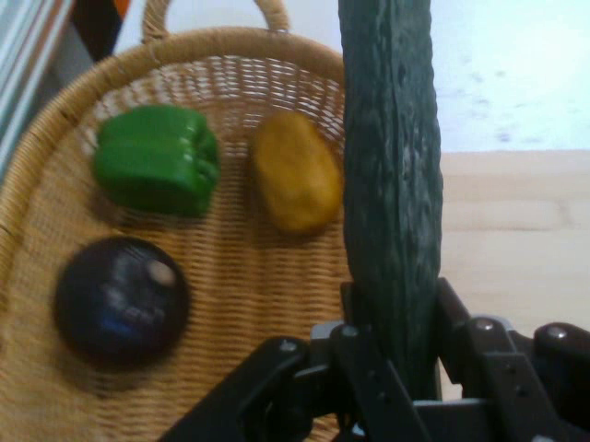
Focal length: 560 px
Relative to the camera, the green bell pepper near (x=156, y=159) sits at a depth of 15 inches.
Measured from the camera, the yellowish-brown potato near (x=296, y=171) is 15 inches away.
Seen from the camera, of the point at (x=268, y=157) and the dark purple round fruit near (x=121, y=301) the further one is the point at (x=268, y=157).
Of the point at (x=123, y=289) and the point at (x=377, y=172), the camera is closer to the point at (x=377, y=172).
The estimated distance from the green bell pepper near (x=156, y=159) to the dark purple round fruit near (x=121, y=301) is 4 inches.
